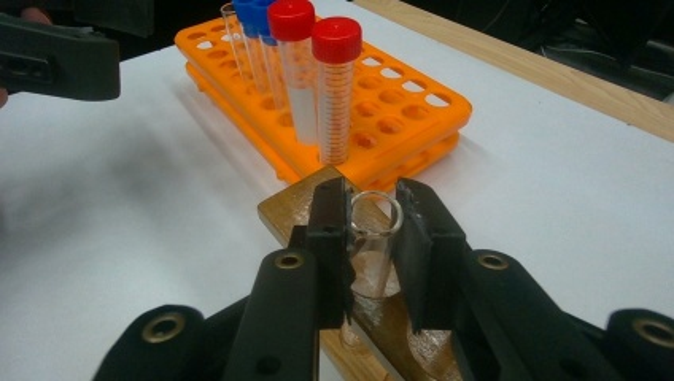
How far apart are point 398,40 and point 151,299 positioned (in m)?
0.35

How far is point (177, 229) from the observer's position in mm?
224

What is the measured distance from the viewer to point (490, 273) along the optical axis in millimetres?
67

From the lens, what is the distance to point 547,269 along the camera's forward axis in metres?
0.20

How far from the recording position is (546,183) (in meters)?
0.24

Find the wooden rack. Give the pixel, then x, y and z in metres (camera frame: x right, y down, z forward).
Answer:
(290,208), at (-0.016, 0.006, 0.124)

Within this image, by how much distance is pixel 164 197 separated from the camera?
24.2 centimetres

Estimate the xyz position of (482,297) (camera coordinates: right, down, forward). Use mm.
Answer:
(26, 19, 62)

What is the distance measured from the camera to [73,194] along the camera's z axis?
0.804 feet

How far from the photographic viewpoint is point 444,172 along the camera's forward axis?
25.3 centimetres

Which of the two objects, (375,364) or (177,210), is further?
(177,210)

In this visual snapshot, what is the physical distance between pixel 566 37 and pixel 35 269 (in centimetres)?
211.1

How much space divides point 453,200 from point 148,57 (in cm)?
35.1

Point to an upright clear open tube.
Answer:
(374, 259)

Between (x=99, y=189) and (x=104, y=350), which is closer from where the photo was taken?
(x=104, y=350)

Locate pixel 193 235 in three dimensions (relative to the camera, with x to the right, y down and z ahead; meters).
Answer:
(-0.092, 0.029, 0.221)

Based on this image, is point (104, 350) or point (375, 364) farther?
point (104, 350)

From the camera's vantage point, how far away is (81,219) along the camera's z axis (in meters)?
0.23

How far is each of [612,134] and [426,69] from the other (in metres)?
0.17
